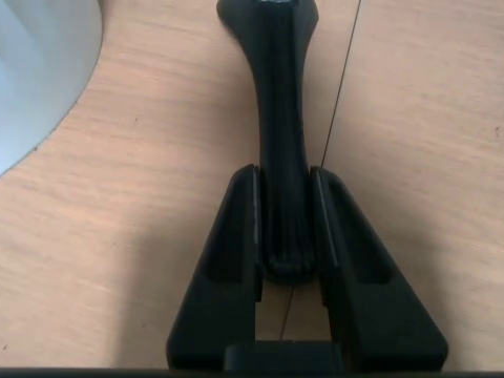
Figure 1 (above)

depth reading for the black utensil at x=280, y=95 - 5.3in
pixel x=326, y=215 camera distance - 4.1in
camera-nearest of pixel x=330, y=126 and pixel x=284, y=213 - pixel x=284, y=213
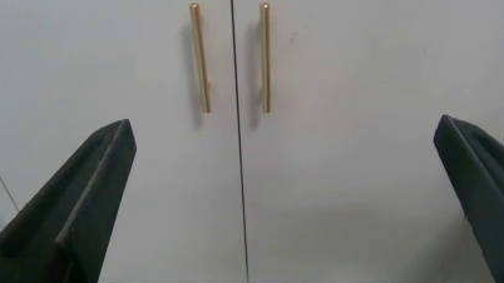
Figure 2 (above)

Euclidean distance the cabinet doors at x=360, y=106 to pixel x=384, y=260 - 14.5in
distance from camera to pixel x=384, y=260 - 30.9in
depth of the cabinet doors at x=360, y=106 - 22.5in
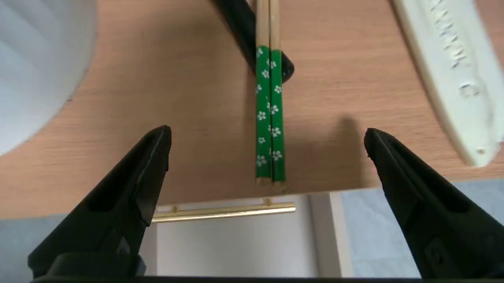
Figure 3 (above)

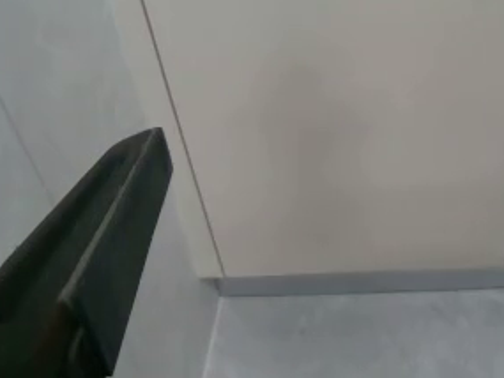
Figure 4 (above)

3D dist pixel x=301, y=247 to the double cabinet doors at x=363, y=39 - 12.3in
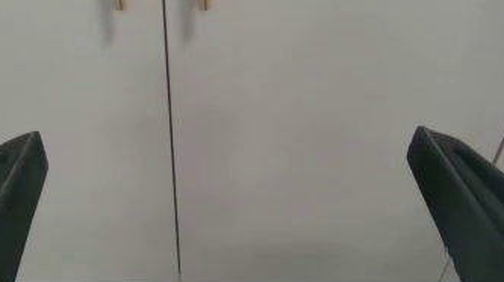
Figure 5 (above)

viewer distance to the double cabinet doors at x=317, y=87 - 22.3in
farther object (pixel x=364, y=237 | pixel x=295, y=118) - pixel x=364, y=237
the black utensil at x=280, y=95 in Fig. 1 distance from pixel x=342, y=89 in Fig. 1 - 1.3in
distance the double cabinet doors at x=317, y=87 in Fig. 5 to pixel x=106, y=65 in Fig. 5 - 9.2in
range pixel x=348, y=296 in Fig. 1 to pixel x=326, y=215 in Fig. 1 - 1.1in
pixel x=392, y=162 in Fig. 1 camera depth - 5.3in
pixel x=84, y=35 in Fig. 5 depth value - 19.8in
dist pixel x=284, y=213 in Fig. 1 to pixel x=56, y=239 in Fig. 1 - 3.1in
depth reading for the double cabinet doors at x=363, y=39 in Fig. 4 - 22.9in
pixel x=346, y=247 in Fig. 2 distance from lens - 30.0in
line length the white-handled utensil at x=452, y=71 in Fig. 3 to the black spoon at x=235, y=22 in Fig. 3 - 5.3in
